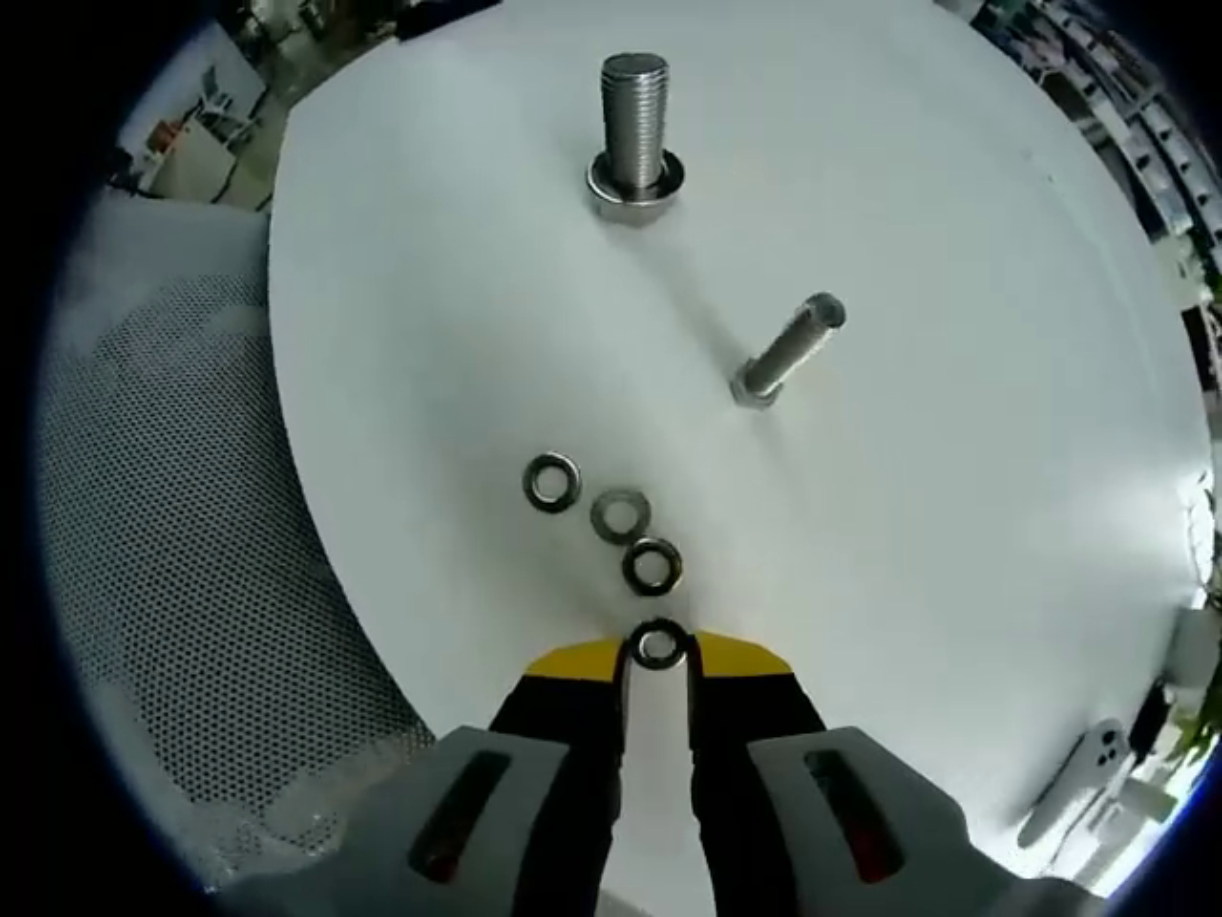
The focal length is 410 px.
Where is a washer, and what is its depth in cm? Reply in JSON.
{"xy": [548, 505], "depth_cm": 13.0}
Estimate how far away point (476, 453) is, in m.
0.13
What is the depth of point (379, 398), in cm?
13.4
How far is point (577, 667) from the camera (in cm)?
8.8
